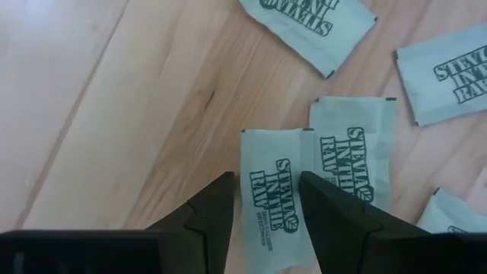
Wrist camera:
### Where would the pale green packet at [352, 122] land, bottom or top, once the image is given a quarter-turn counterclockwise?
top

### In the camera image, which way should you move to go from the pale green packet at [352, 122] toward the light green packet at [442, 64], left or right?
right

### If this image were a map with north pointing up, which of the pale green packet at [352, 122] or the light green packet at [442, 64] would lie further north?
the light green packet

